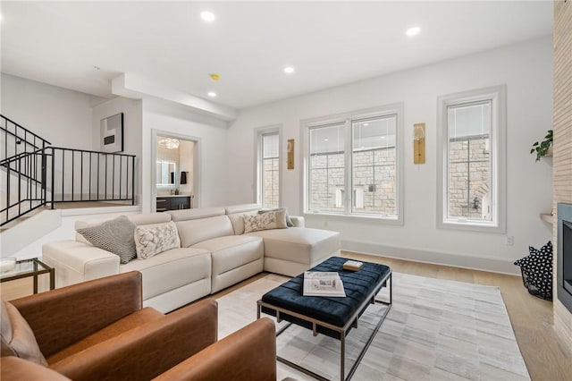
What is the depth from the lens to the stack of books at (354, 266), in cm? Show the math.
Edges: (343, 264), (361, 267)
Real span across the view ≈ 16.3 cm
Span in pixels = √((361 - 343)² + (267 - 264)²) = 18 px
Focal length ≈ 260 px
Distance = focal length × real span / span in pixels = 260 × 16.3 / 18 = 235.4 cm
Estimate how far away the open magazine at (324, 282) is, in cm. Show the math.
Edges: (302, 283), (343, 285)
Real span across the view ≈ 29.7 cm
Span in pixels = √((343 - 302)² + (285 - 283)²) = 41 px
Distance = focal length × real span / span in pixels = 260 × 29.7 / 41 = 188.3 cm
